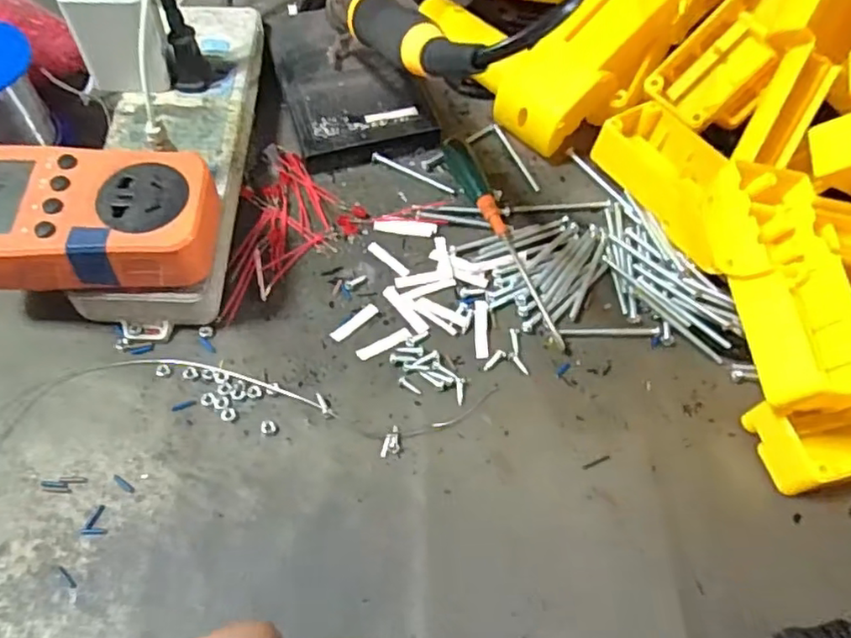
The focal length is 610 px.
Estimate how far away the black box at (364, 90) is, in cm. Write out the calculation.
Edge pixels: (321, 9), (356, 164)
Physical size: about 10.3 cm
Size in pixels = sqrt((356 - 321)^2 + (164 - 9)^2) = 159 px
Distance = focal length * physical size / size in pixels = 610 * 10.3 / 159 = 39.5 cm
